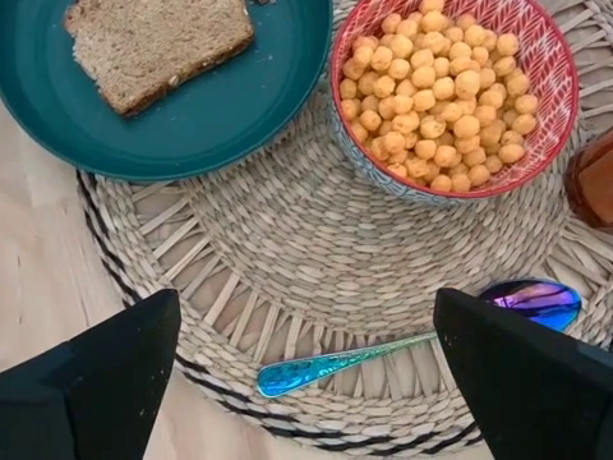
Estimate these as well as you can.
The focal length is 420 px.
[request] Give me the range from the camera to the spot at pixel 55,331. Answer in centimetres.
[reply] 22.3
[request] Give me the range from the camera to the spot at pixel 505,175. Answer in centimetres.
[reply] 21.1
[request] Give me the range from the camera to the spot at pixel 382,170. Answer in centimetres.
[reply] 18.6
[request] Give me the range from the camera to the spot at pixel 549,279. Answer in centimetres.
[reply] 24.7
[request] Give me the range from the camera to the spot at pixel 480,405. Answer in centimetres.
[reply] 9.2
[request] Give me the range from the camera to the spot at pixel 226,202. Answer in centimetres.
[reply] 24.0
